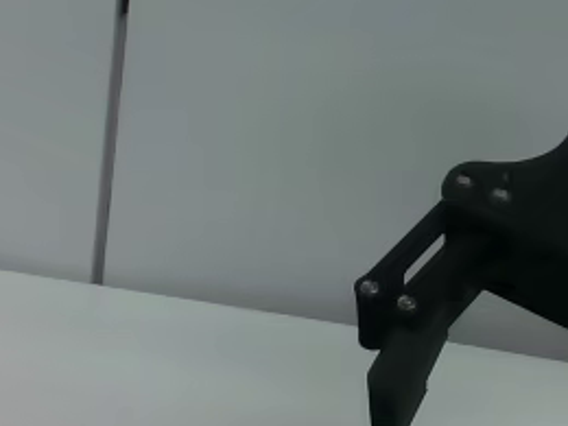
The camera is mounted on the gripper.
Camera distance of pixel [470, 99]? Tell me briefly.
In this image, the depth of pixel [470, 99] is roughly 74.4 cm.
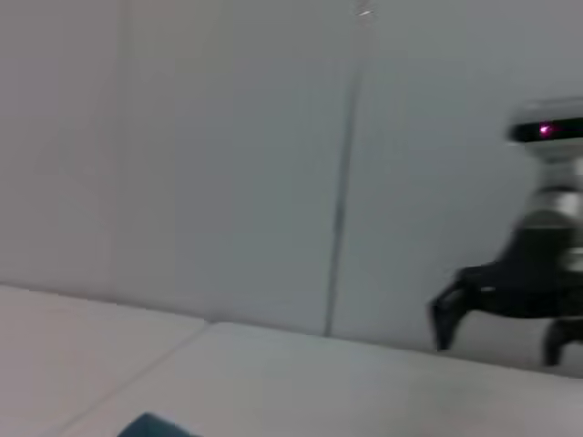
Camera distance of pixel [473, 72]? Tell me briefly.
In this image, the depth of pixel [473, 72] is roughly 74.5 cm.
